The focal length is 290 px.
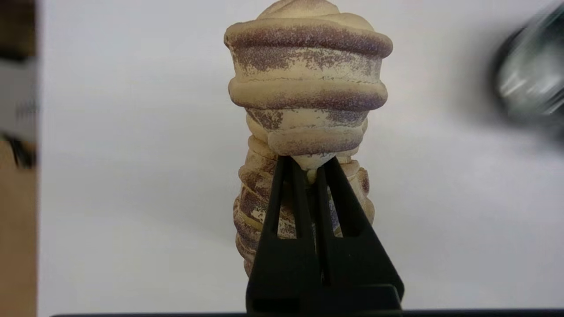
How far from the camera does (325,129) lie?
0.100 metres

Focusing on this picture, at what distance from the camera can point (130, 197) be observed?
254mm

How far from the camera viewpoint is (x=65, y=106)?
25.2cm

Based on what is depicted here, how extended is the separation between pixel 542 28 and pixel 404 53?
7.9 centimetres

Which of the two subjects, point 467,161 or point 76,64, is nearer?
point 467,161

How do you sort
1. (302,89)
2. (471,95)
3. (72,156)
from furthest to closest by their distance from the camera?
(72,156) → (471,95) → (302,89)

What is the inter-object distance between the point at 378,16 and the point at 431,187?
0.458ft

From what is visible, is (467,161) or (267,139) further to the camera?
(467,161)

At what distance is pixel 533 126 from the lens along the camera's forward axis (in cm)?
21.2

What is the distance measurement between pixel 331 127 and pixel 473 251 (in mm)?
202

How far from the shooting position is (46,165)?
0.852ft

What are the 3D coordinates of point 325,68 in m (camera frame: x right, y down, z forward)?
(0.013, -0.031, 0.094)

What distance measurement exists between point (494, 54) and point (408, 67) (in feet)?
0.205

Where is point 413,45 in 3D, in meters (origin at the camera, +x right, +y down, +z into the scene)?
(0.097, -0.090, 0.215)

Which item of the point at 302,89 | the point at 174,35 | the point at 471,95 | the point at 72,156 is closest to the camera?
the point at 302,89

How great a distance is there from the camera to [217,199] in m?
0.245

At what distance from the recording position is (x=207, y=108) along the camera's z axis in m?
0.238

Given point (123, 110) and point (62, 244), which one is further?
point (62, 244)

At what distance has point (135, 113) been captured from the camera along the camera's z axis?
245 millimetres

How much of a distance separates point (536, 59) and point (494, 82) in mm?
45

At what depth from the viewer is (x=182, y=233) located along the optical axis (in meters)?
0.252

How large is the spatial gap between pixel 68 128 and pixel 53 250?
118 millimetres

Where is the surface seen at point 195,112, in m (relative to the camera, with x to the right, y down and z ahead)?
(-0.077, -0.042, 0.239)
